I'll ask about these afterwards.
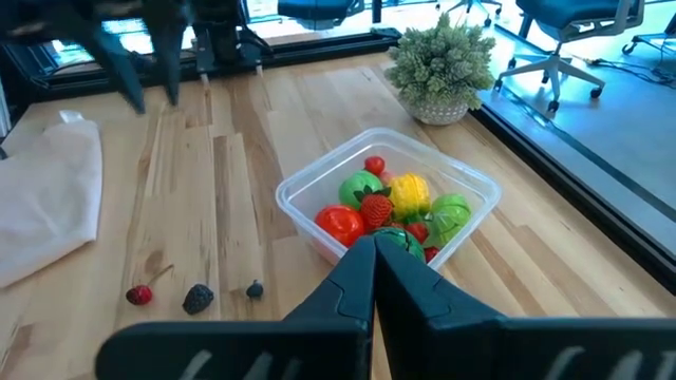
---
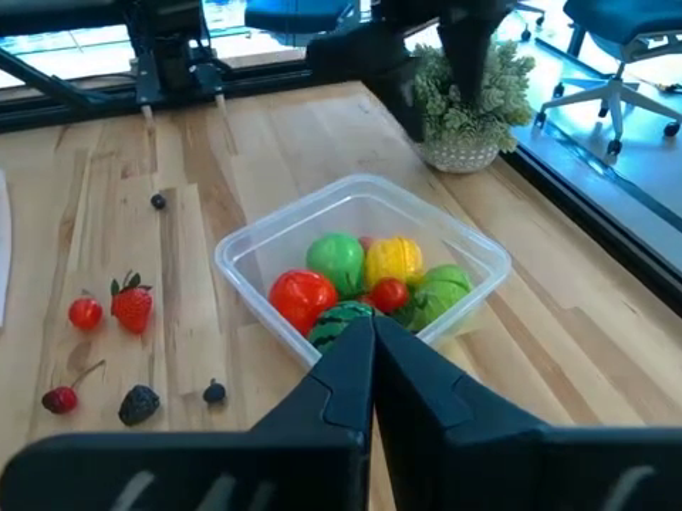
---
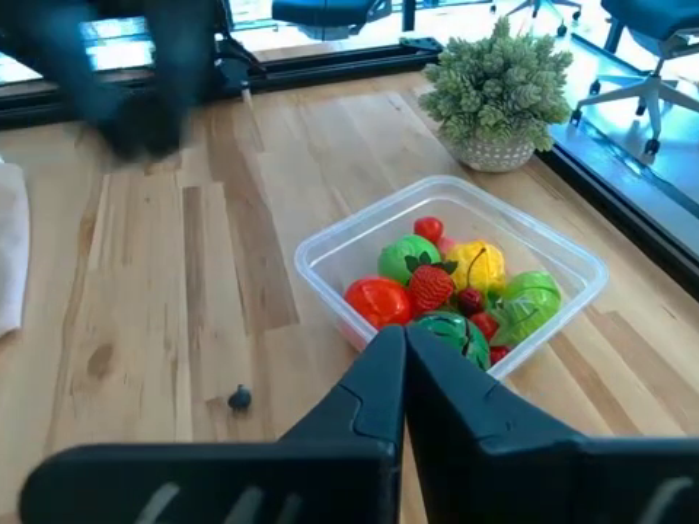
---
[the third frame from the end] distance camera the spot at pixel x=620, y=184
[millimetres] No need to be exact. Somewhere near 1824 millimetres.
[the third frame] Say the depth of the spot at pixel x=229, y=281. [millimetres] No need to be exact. I'd say 421 millimetres.
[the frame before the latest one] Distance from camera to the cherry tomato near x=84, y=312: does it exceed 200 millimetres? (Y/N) Y
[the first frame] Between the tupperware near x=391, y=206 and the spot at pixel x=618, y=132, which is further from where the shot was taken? The spot at pixel x=618, y=132 lies farther out.
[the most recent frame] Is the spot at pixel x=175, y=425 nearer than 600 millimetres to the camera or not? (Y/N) Y
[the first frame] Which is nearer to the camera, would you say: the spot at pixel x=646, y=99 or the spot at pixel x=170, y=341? The spot at pixel x=170, y=341 is the nearer one.
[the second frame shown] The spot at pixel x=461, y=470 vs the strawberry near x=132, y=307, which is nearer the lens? Closer: the spot at pixel x=461, y=470
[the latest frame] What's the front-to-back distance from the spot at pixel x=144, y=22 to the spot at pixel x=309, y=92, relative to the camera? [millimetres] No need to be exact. Around 511 millimetres deeper.
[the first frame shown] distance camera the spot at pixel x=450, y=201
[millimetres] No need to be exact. Maybe 350 millimetres.
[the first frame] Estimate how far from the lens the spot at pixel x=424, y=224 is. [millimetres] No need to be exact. Roughly 347 millimetres.
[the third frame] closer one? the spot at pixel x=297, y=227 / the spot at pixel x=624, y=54 The spot at pixel x=297, y=227, I think.
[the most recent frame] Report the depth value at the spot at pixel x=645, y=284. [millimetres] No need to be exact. Depth: 402 millimetres.
